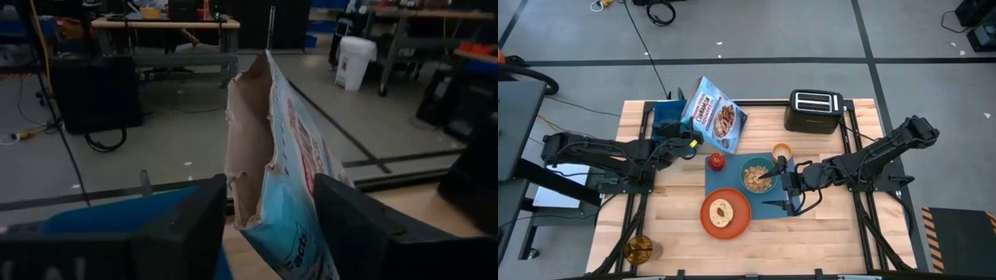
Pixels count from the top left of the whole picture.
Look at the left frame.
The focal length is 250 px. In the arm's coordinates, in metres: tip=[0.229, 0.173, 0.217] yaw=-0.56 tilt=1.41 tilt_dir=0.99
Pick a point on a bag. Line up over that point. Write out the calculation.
Bag: at (271, 179)
Where the gripper would land: (273, 186)
Gap right in the picture ~ -0.004 m
Gap up in the picture ~ -0.014 m, after correcting for the viewing angle (in raw pixels, the point is above the landing spot)
Picture right, in the arm's axes = (cos(yaw), sin(yaw)) = (cos(-0.56), sin(-0.56)) = (0.847, -0.531)
Picture up, in the arm's axes = (-sin(yaw), cos(yaw)) = (0.531, 0.847)
Move = gap right * picture right + gap up * picture up = -0.004 * (0.847, -0.531) + (-0.014) * (0.531, 0.847) = (-0.011, -0.010) m
New position = tip + move = (0.229, 0.173) + (-0.011, -0.010) = (0.218, 0.163) m
Distance to move = sqrt((-0.011)**2 + (-0.010)**2) = 0.015 m
Lined up already (within 0.02 m)? 0.015 < 0.02, so yes
